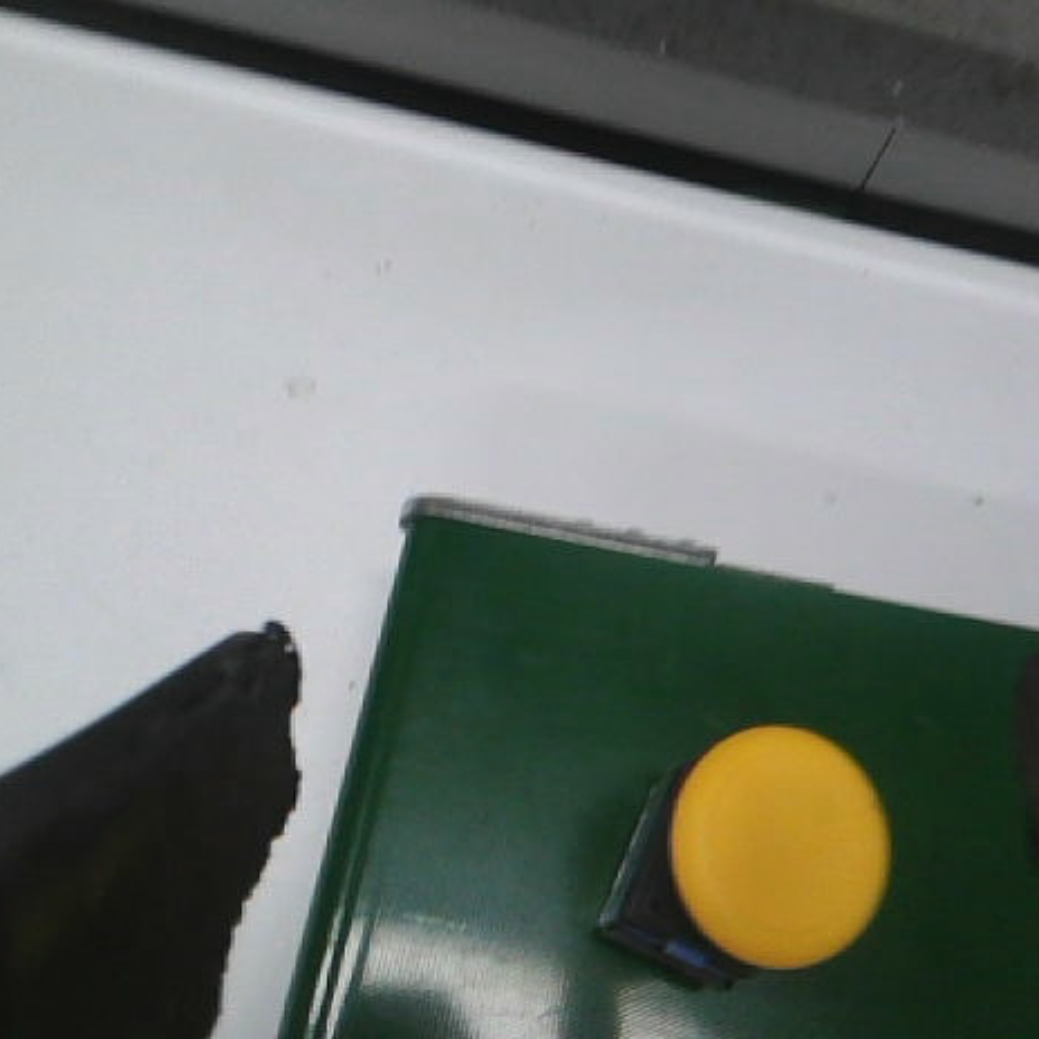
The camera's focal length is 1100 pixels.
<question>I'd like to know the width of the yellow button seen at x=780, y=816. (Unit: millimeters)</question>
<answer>39 millimetres</answer>
